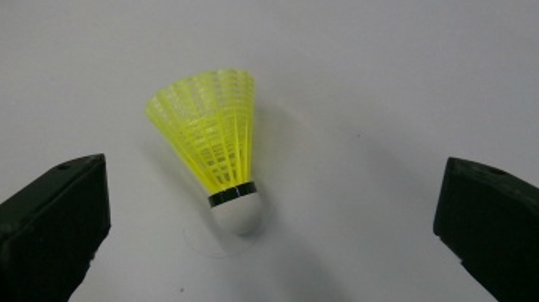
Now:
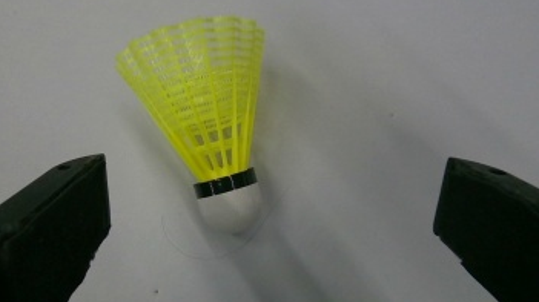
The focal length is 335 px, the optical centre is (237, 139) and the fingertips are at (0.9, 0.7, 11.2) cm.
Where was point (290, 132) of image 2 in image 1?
[281, 154]
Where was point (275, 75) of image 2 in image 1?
[265, 112]
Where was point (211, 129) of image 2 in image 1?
[219, 152]
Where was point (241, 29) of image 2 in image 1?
[237, 78]
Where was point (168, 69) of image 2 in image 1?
[186, 109]
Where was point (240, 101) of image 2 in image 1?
[240, 130]
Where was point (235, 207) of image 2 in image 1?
[241, 211]
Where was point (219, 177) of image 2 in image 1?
[227, 188]
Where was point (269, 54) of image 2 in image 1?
[259, 96]
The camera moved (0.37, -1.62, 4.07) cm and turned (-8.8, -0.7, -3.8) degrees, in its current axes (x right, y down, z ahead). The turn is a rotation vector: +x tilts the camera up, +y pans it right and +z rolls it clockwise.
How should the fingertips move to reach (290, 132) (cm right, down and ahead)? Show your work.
In image 1: (281, 154)
Lens distortion: small
With the camera's turn undone = (281, 154) rotated by (8.8, 0.7, 3.8) degrees = (286, 105)
Shift in y = 105 - 132 = -27 px
Pixels from centre = 105 - 139 = -34 px
Depth = (focal length * move down - pixels from centre * move ahead) / shift = (335 * (-1.62) - (-34) * 4.07) / (-27) = (-542.7 - (-138.38)) / (-27) = -404.32 / (-27) = 15.0 cm
Right of the camera = (x - centre x) * depth / focal length = (290 - 237) * 15.0 / 335 = 2.4 cm
Down from the camera = (y - centre y) * depth / focal length = (132 - 139) * 15.0 / 335 = -0.3 cm
From the fingertips = (right, down, depth) - fingertips = (2.4, -0.3, 15.0) - (0.9, 0.7, 11.2) = (1.5, -1.0, 3.8) cm
Between the fingers? no
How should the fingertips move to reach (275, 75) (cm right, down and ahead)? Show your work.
In image 1: (265, 112)
Lens distortion: small
With the camera's turn undone = (265, 112) rotated by (8.8, 0.7, 3.8) degrees = (273, 61)
Shift in y = 61 - 75 = -14 px
Pixels from centre = 61 - 139 = -78 px
Depth = (focal length * move down - pixels from centre * move ahead) / shift = (335 * (-1.62) - (-78) * 4.07) / (-14) = (-542.7 - (-317.46)) / (-14) = -225.24 / (-14) = 16.1 cm
Right of the camera = (x - centre x) * depth / focal length = (275 - 237) * 16.1 / 335 = 1.8 cm
Down from the camera = (y - centre y) * depth / focal length = (75 - 139) * 16.1 / 335 = -3.1 cm
From the fingertips = (right, down, depth) - fingertips = (1.8, -3.1, 16.1) - (0.9, 0.7, 11.2) = (0.9, -3.8, 4.9) cm
Between the fingers? no
